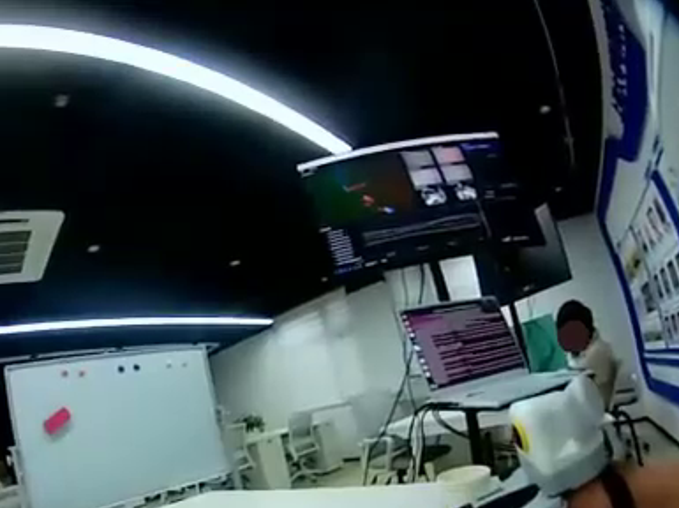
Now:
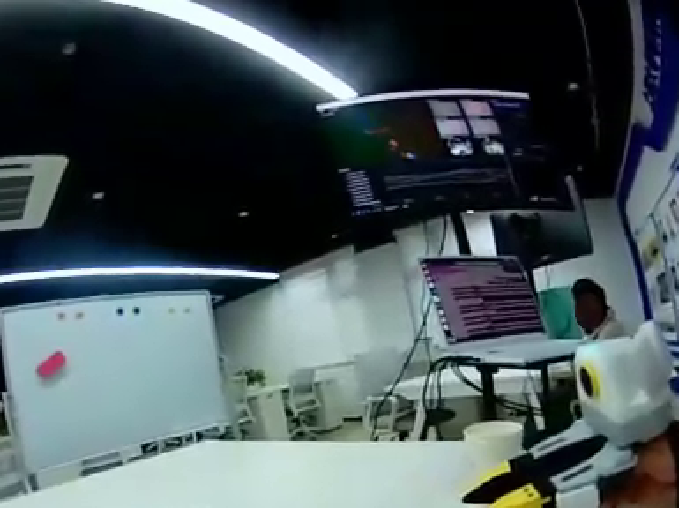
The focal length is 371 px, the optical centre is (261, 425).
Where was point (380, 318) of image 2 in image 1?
[373, 358]
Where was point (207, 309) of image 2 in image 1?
[203, 363]
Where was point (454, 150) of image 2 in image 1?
[428, 201]
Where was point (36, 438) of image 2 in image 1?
[43, 490]
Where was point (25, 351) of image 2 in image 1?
[31, 407]
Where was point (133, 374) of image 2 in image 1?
[135, 429]
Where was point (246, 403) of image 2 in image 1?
[245, 449]
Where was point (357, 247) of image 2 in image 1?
[347, 288]
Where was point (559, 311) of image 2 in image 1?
[542, 341]
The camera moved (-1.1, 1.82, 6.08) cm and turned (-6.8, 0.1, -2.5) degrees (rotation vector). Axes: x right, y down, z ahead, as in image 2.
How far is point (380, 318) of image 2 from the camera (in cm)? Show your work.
In image 1: (373, 358)
Lens distortion: too large to triangulate
Depth ≈ 462.5 cm
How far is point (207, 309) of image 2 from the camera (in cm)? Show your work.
In image 1: (203, 363)
Lens distortion: small
Without the rotation = (203, 363) rotated by (6.8, -0.1, 2.5) degrees = (205, 314)
Shift in y = 314 - 309 = 5 px, too small to triangulate
Depth ≈ 153.9 cm
